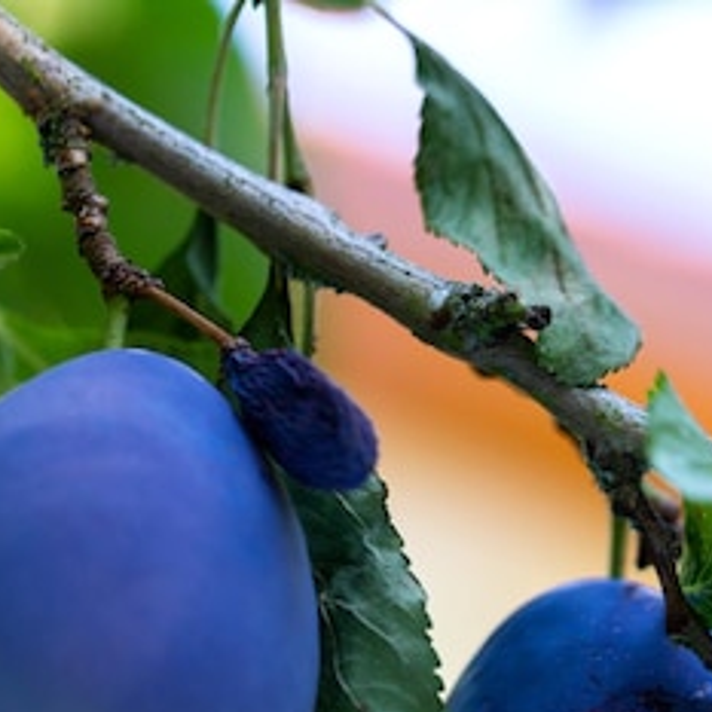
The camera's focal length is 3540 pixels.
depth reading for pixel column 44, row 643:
10.7 inches
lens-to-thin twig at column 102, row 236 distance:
12.0 inches
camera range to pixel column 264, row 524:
11.2 inches
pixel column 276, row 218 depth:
12.2 inches
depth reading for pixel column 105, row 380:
11.3 inches
